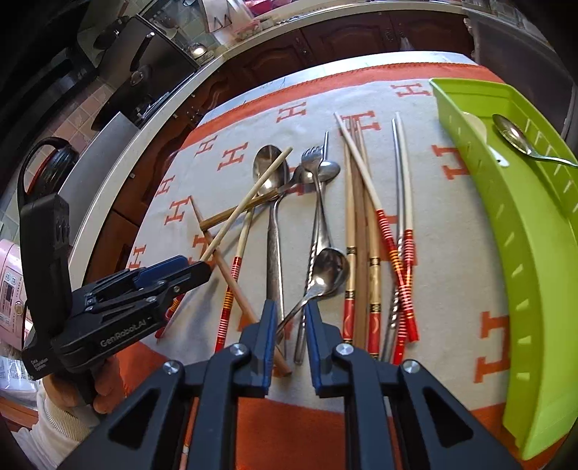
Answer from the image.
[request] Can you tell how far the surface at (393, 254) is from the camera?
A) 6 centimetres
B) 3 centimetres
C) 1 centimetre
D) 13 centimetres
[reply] D) 13 centimetres
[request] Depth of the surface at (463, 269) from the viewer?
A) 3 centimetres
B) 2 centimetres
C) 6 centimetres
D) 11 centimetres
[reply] D) 11 centimetres
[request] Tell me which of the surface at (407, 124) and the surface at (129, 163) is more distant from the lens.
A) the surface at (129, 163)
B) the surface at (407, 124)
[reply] A) the surface at (129, 163)
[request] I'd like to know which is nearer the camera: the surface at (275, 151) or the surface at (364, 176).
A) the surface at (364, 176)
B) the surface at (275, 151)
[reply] A) the surface at (364, 176)
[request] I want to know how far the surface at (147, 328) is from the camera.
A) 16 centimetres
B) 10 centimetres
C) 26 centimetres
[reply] B) 10 centimetres
